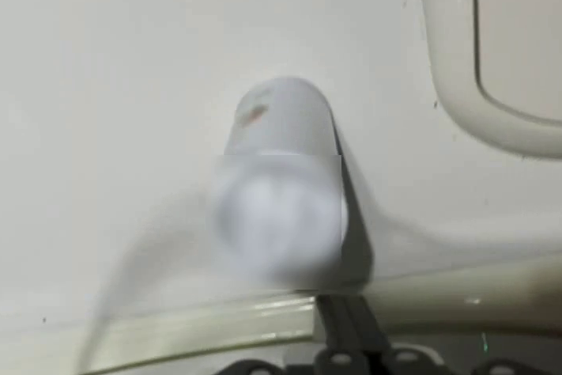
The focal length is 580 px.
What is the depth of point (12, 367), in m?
0.29
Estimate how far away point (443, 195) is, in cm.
25.2
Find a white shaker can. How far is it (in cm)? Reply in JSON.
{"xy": [280, 211], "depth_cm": 16.7}
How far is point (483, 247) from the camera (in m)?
0.26
